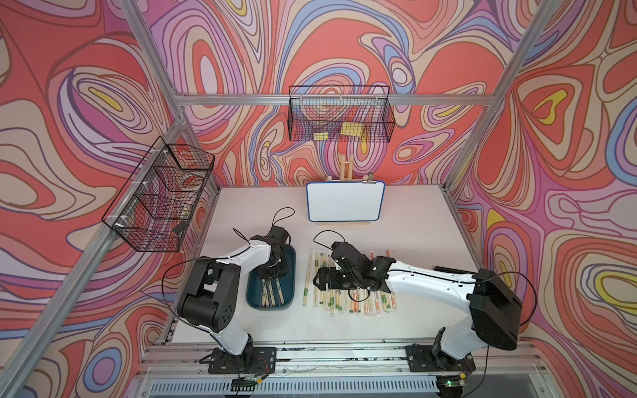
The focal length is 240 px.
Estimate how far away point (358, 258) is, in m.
0.640
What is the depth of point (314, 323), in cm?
84.4
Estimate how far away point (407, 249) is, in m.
1.017
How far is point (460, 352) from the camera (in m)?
0.603
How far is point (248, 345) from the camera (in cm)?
66.9
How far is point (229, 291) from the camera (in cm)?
46.9
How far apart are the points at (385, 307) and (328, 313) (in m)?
0.198
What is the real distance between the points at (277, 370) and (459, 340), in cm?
51.6
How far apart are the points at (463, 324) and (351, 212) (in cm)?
55.4
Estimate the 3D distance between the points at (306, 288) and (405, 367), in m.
0.399
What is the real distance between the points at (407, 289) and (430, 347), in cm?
37.0
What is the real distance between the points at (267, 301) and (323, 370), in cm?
28.5
